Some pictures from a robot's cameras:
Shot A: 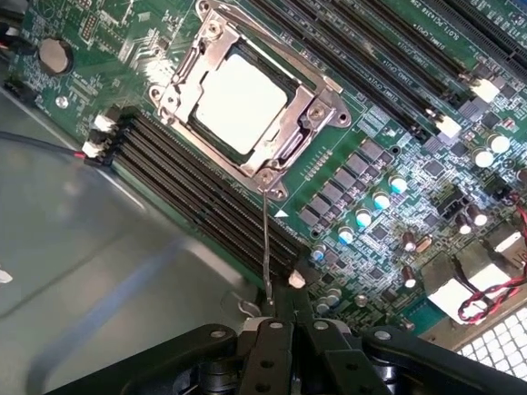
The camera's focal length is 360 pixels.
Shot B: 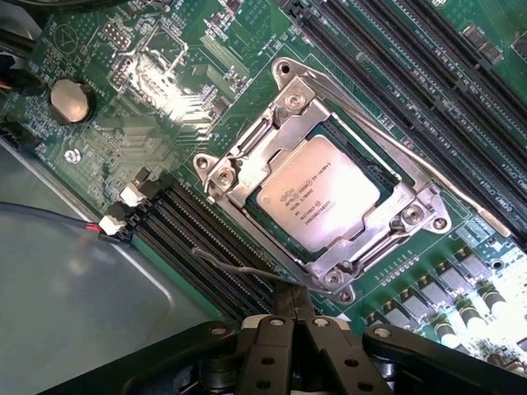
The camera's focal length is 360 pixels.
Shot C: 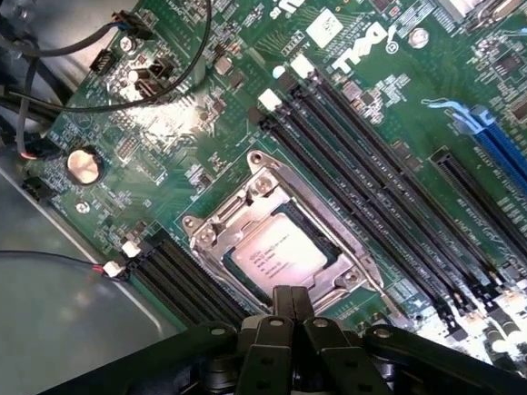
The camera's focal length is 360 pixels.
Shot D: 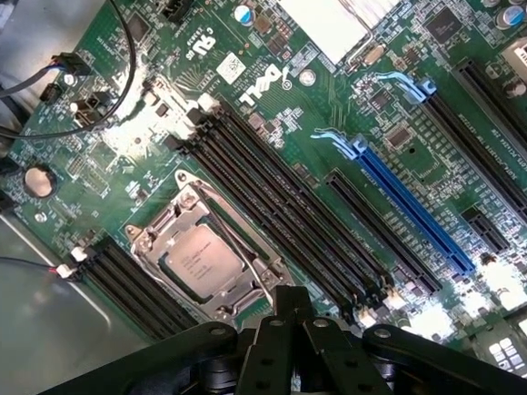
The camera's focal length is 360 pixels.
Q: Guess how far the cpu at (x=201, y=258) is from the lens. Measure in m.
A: 0.227 metres.
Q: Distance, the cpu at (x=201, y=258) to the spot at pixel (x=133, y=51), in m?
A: 0.126 metres.
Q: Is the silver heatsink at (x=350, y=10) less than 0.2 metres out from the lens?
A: Yes.
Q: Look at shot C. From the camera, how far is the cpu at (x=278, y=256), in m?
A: 0.197 metres.
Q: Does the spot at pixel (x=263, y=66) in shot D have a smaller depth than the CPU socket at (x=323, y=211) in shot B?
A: No.
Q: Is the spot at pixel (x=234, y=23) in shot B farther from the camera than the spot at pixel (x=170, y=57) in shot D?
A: No.
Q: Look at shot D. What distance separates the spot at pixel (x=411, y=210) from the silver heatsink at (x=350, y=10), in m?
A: 0.104 metres.
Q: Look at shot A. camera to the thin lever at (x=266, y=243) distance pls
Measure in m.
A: 0.223 metres.
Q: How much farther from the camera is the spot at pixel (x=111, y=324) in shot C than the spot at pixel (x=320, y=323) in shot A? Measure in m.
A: 0.092 metres.
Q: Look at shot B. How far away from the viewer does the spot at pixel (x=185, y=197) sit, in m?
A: 0.174 metres.
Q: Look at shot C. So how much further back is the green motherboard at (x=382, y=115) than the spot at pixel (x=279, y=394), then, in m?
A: 0.099 metres.
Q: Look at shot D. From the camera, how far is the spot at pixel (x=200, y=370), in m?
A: 0.097 metres.
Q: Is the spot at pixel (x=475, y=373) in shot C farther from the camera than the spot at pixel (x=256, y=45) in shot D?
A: No.
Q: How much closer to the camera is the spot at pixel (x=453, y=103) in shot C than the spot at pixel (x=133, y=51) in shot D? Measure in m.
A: 0.042 metres.
